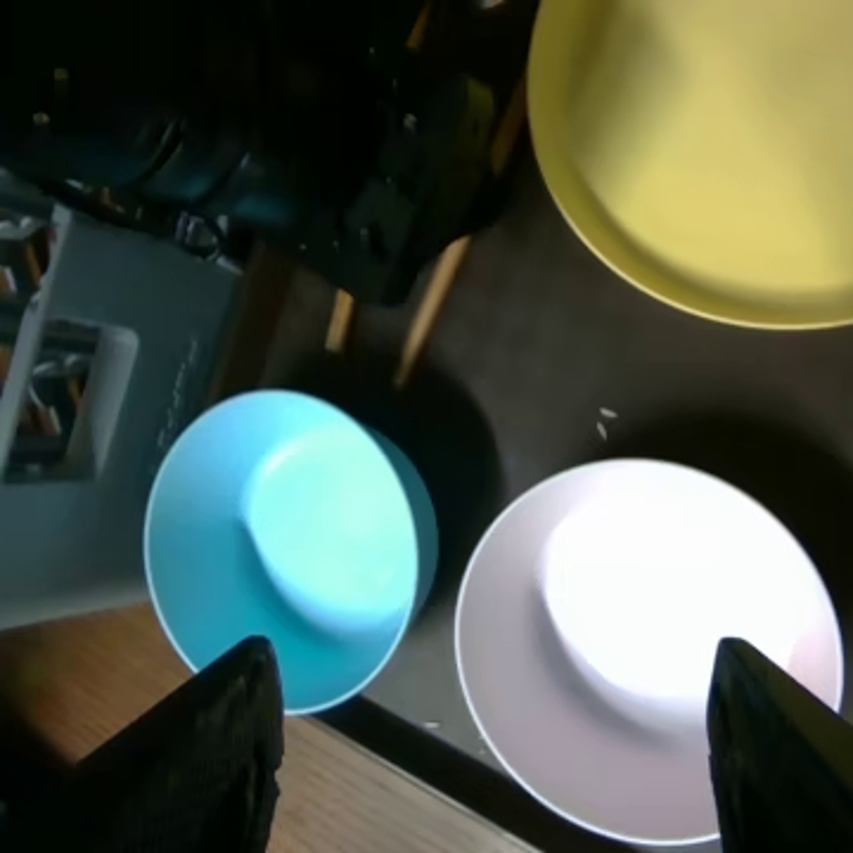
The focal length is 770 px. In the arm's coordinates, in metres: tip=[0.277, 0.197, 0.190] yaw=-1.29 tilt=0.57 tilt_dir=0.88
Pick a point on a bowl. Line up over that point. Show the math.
Bowl: pixel (638, 565)
Where the gripper would land: (667, 540)
Offset right in the image ≈ -0.011 m
Offset up in the image ≈ -0.008 m
Image right, in the arm's axes = (cos(yaw), sin(yaw)) = (cos(-1.29), sin(-1.29)) = (0.277, -0.961)
Image up, in the arm's axes = (-sin(yaw), cos(yaw)) = (0.961, 0.277)
Move = offset right * image right + offset up * image up = -0.011 * (0.277, -0.961) + (-0.008) * (0.961, 0.277) = (-0.011, 0.008) m
Goal = tip + move = (0.277, 0.197) + (-0.011, 0.008) = (0.266, 0.205) m
Length of the move = sqrt((-0.011)^2 + 0.008^2) = 0.014 m
Lined up before the move (within 0.02 m)? 0.014 < 0.02, so yes
